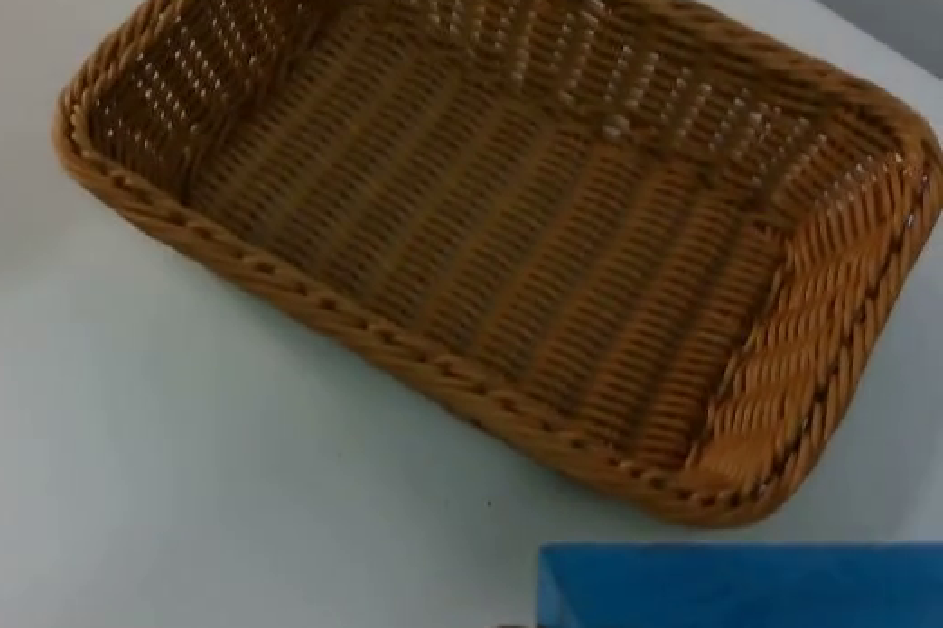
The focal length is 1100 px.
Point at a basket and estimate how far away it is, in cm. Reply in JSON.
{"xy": [627, 228], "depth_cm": 44.7}
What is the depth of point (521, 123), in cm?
46.9
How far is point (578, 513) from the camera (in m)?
0.407
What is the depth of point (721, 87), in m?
0.430
